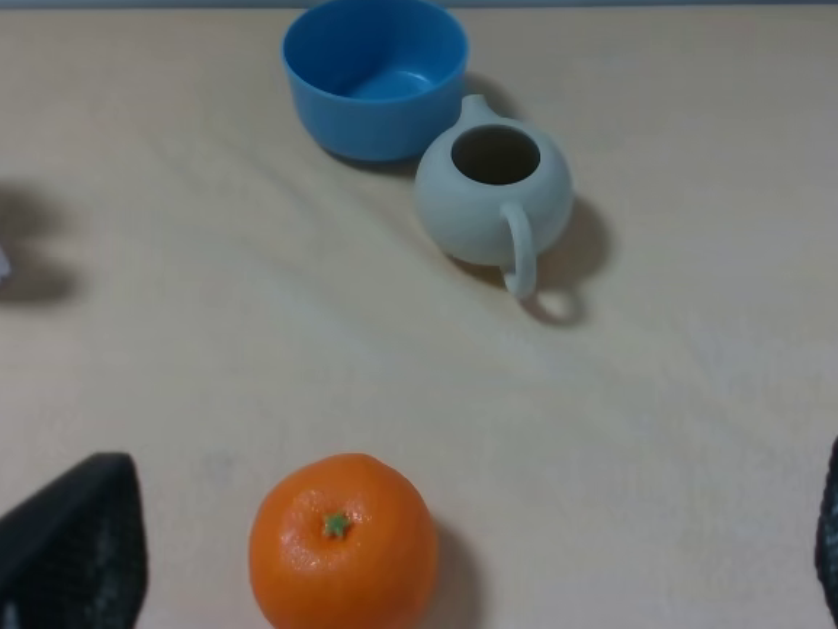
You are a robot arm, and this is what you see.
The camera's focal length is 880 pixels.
What width must the gripper clear to close on the teapot located at (491, 192) (mm)? Tell me briefly.
Close to 86 mm.
What is the depth value of the teapot located at (491, 192) (mm)? Tell me briefly.
Somewhere near 457 mm.
